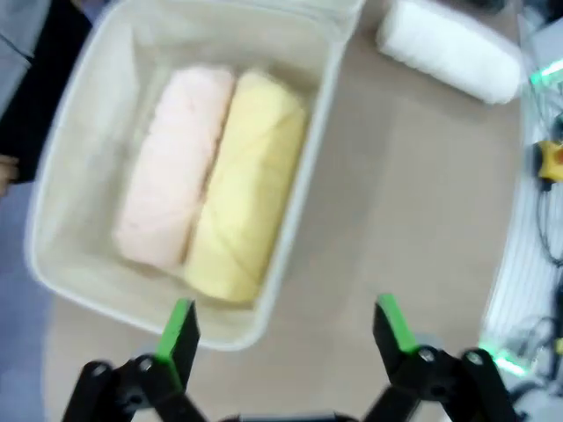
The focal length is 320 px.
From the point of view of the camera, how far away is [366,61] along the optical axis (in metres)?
0.378

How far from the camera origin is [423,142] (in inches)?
15.01

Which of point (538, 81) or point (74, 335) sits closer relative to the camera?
point (74, 335)

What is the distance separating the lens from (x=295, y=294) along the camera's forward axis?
367mm

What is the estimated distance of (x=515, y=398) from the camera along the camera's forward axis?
1.280ft

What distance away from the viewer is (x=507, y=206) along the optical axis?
1.272 ft

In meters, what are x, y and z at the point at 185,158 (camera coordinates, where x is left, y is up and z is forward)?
(0.096, 0.057, 0.305)

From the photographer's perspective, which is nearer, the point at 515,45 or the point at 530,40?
the point at 515,45

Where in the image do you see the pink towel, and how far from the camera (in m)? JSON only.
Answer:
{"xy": [172, 167], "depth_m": 0.303}

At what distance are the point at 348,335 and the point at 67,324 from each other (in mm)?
373

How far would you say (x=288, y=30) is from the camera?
0.858ft

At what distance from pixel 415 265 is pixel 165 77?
1.293ft

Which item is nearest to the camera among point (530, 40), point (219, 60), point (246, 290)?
point (246, 290)

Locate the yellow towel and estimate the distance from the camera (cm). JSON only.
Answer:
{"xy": [247, 193], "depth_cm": 29.6}

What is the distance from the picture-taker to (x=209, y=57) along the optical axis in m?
0.336

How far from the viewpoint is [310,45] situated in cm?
27.3

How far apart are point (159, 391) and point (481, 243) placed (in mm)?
438

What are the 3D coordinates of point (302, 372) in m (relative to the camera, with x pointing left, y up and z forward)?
(-0.026, -0.193, 0.362)

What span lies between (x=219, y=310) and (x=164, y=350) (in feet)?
0.687
